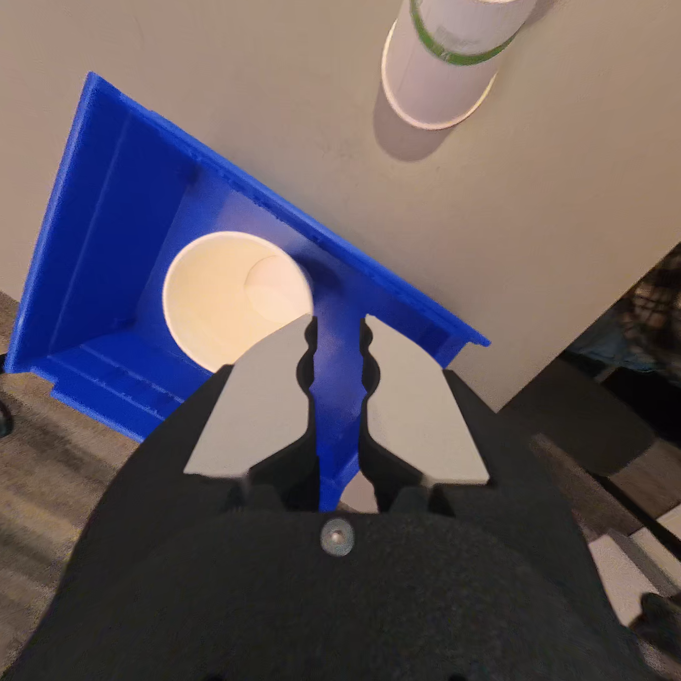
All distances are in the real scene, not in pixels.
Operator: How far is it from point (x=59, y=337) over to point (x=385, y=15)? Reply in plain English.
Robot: The distance of point (x=59, y=337) from point (x=385, y=15) is about 36.2 centimeters.
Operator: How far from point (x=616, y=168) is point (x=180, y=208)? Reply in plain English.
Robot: The straight-line distance between point (x=180, y=208) and point (x=616, y=168) is 38.4 centimeters.
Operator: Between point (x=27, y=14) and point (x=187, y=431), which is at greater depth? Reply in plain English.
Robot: Of point (x=27, y=14) and point (x=187, y=431), the one with the larger depth is point (x=27, y=14).
